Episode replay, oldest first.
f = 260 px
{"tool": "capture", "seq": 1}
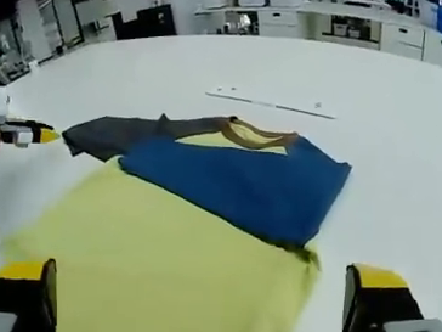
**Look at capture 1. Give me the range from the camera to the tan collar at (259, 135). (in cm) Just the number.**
41.4

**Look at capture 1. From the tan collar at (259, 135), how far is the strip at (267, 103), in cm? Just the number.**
12.2

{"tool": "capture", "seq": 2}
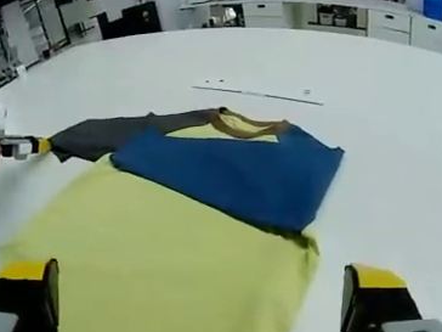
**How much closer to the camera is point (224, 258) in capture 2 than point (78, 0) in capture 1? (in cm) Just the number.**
391.0

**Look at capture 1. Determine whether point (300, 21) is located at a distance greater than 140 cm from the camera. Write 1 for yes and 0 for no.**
1

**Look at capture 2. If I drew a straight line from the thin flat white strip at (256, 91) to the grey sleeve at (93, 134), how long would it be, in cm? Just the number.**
34.0

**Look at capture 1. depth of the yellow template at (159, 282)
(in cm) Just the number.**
23.5

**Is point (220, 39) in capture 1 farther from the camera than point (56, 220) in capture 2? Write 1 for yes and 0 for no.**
1

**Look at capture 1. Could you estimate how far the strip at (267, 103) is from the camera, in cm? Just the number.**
50.4

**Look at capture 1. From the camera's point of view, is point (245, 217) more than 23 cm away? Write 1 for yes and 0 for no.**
1

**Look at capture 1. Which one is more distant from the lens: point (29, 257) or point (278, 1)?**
point (278, 1)

